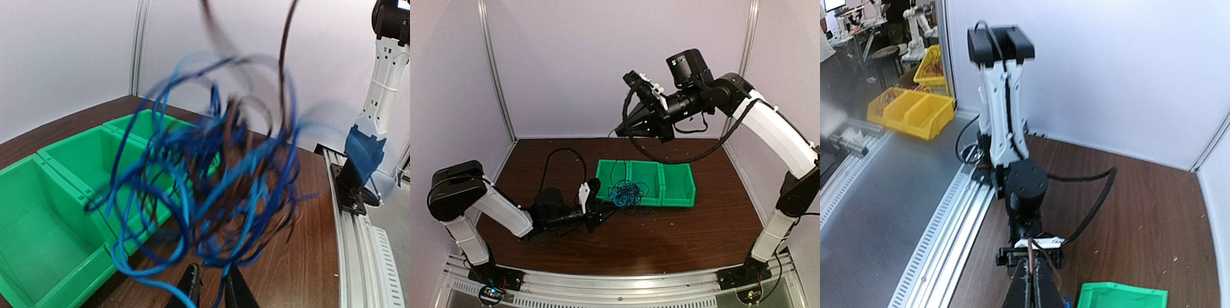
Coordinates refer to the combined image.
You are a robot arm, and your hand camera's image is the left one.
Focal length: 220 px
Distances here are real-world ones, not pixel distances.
### How long would a straight line from the point at (282, 115) to the point at (71, 59) be?
25.6 in

### Can you tell how far the point at (282, 115) is from the camera?
24.8 in

### Along the viewing direction, how far away is the point at (287, 268)?
9.6 in

